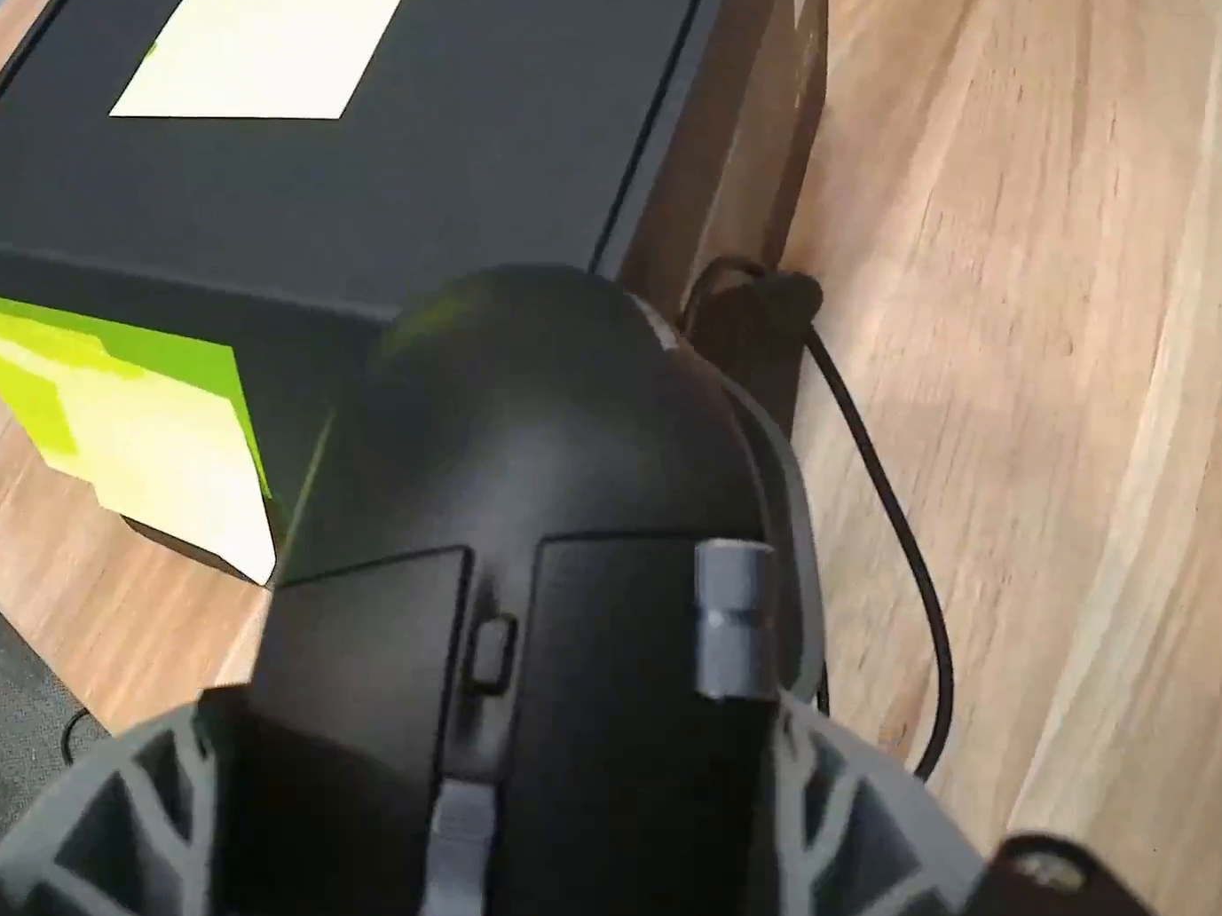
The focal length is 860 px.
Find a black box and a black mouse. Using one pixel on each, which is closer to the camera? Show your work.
Black box: pixel (594, 87), depth ≈ 17.5 cm
Black mouse: pixel (507, 723), depth ≈ 9.3 cm
Depths: 9.3 < 17.5
Closer: black mouse
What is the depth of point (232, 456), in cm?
23.9
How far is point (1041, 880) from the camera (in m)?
0.072
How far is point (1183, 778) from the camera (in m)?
0.216
